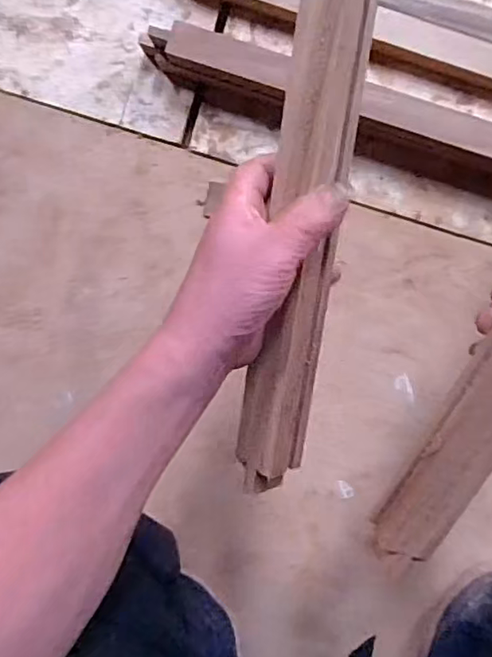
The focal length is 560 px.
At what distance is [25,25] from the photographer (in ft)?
2.107

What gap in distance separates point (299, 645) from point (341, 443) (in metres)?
0.236

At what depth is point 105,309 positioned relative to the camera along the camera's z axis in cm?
65.9

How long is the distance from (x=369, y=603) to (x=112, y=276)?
0.476m

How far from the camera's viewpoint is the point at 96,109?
2.100 ft

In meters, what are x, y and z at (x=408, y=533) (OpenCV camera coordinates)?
(0.098, 0.121, 0.330)

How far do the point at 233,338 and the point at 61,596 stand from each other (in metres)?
0.156

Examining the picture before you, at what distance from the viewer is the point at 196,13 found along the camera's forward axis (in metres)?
0.628

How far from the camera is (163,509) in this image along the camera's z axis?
67.2 centimetres

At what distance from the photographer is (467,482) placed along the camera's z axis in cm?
31.8

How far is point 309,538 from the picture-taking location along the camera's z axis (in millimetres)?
655

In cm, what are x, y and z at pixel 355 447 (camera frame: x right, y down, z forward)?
(13.4, 14.1, 66.0)

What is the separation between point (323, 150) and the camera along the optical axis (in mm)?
313

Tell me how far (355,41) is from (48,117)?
17.75 inches

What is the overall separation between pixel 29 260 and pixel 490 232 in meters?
0.524

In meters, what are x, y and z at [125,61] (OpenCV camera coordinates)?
(-0.131, -0.300, 0.633)

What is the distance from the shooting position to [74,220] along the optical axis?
0.661 m
